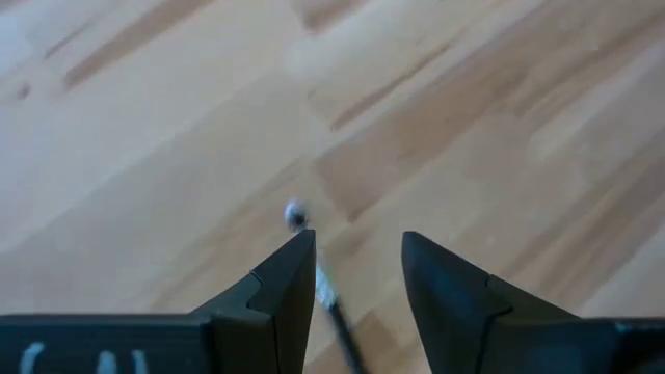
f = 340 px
* **point x=536, y=205 distance from lens:** 19.1 cm
* **camera-to-point x=569, y=96 distance:** 19.5 cm
* **farther object (point x=547, y=289 | point x=238, y=76):** Point x=547, y=289
* **point x=77, y=222 range from camera:** 15.1 cm
* **point x=58, y=141 camera depth:** 14.9 cm
* **camera range to point x=38, y=77:** 14.7 cm
